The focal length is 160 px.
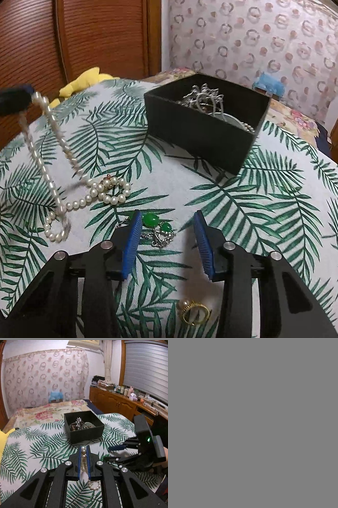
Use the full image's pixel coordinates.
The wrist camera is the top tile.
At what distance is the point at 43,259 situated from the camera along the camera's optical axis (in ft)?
0.323

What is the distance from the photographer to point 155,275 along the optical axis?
0.101 metres

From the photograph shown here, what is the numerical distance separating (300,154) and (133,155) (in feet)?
0.806

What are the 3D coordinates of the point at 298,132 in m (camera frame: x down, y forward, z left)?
(-0.251, 0.768, -0.844)

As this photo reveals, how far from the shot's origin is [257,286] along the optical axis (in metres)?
0.087

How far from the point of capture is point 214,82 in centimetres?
22.4

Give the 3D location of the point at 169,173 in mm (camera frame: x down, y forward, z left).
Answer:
(4, 166, 0)

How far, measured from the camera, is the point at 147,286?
0.095 m

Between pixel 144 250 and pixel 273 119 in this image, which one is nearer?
pixel 144 250

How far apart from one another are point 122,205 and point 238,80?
2.086 metres

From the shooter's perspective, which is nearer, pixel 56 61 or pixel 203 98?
pixel 203 98

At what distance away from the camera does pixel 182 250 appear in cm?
11.4

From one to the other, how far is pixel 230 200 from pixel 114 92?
0.326 m

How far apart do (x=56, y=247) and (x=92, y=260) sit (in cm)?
9.0

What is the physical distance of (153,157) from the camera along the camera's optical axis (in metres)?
0.181

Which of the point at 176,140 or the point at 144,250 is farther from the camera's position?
the point at 176,140

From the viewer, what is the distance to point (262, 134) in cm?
21.3
